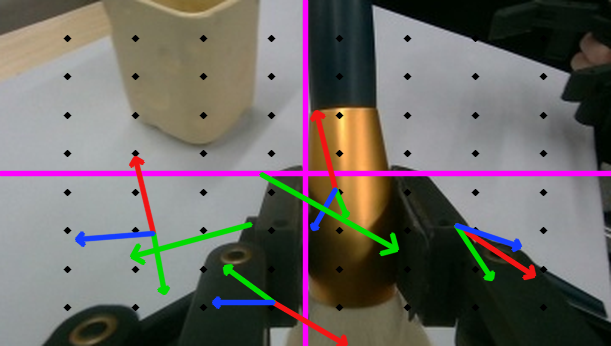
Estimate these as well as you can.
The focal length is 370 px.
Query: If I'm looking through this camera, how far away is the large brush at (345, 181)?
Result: 7.4 cm
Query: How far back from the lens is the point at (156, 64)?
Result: 24.0 cm
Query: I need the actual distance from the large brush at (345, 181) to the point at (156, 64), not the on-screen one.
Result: 20.9 cm
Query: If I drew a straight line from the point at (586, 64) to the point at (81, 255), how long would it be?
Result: 41.4 cm
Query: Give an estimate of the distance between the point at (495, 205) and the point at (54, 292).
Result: 31.2 cm
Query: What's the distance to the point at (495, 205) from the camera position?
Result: 29.8 cm
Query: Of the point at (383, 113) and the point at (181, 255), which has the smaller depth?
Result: the point at (181, 255)
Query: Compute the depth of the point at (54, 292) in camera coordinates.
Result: 20.2 cm
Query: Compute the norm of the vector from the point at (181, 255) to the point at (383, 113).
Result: 23.1 cm
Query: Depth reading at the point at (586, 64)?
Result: 31.1 cm
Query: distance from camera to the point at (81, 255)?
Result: 21.8 cm
